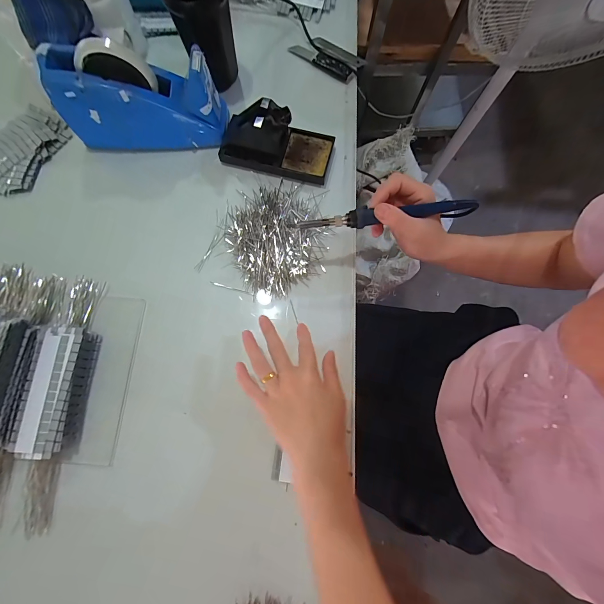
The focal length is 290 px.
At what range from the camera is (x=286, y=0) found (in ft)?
1.59

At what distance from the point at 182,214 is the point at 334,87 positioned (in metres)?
0.33

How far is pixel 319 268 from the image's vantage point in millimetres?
403

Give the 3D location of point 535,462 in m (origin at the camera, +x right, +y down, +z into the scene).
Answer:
(0.197, 0.136, 0.247)

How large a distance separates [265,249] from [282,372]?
0.17 meters

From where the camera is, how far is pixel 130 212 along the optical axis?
42.4 cm

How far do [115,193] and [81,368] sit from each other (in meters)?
0.26

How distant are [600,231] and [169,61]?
676mm

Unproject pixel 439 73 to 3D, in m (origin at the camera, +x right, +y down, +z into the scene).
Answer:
(0.488, -0.808, 1.031)

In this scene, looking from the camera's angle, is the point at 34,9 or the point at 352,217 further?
the point at 34,9

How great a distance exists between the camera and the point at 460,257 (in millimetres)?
374

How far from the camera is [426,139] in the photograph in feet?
4.51

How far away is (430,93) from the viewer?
1.13m

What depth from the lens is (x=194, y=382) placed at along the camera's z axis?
380mm

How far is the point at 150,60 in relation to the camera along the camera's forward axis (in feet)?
1.69

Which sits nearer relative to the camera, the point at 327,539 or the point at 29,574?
the point at 327,539

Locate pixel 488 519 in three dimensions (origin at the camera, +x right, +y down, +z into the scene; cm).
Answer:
(24.0, 28.0, 37.5)

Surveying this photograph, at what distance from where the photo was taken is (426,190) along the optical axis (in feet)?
1.08

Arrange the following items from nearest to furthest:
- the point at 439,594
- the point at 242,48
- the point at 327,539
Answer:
the point at 327,539 < the point at 242,48 < the point at 439,594

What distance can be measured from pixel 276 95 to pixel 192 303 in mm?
360

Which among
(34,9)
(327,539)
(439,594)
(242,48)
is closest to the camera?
(327,539)

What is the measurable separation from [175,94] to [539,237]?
522mm

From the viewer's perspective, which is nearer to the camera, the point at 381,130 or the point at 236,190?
the point at 236,190
